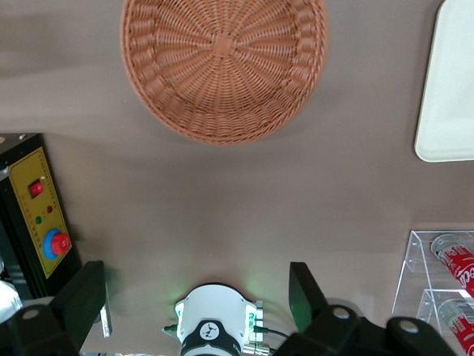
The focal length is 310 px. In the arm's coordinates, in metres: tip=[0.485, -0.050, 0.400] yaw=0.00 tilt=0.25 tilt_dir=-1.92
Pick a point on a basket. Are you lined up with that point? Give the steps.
Basket: pixel (225, 44)
Where the gripper would land: (234, 106)
Gap right in the picture ≈ -0.014 m
Gap up in the picture ≈ 0.096 m
Picture right, in the arm's axes = (cos(yaw), sin(yaw)) = (cos(0.00), sin(0.00)) = (1.000, 0.000)
Picture up, in the arm's axes = (-sin(yaw), cos(yaw)) = (0.000, 1.000)
Move = gap right × picture right + gap up × picture up = -0.014 × (1.000, 0.000) + 0.096 × (0.000, 1.000) = (-0.014, 0.096) m
New position = tip + move = (0.485, -0.050) + (-0.014, 0.096) = (0.471, 0.046) m
Length of the move = √((-0.014)² + 0.096²) = 0.097 m
Lined up (within 0.02 m)? 0.097 ≥ 0.02, so no
